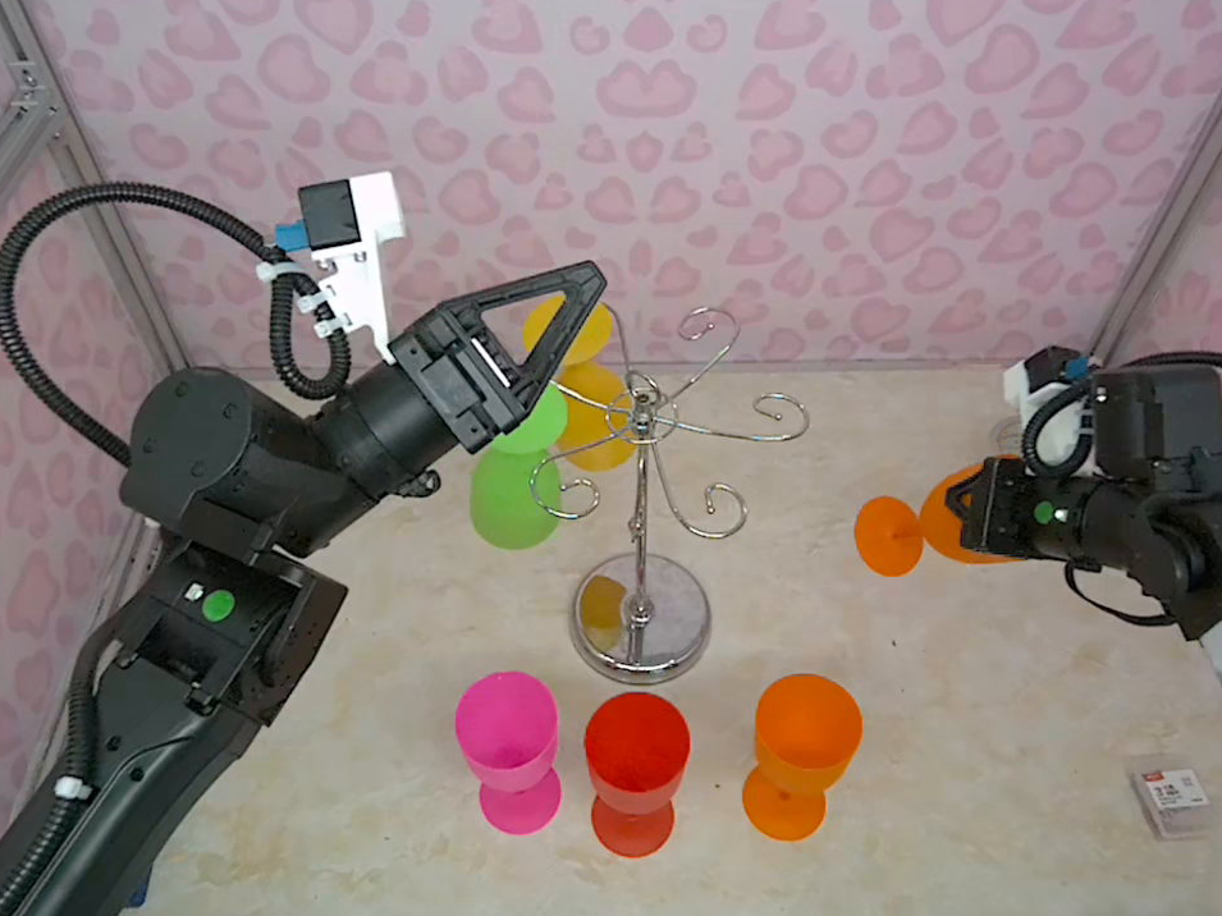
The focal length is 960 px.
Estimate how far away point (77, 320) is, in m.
1.045
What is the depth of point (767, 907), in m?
0.825
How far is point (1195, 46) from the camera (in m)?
0.945
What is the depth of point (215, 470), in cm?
38.8
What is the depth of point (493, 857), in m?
0.851
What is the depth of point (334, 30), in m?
0.930
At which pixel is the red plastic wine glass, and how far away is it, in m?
(637, 745), 0.752 m
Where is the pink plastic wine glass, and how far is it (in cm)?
(508, 727), 79.3 cm
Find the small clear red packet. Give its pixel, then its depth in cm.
(1176, 801), 85.0 cm
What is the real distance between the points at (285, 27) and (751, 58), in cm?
45.8
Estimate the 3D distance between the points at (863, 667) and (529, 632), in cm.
34.2
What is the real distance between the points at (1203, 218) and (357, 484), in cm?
102.1
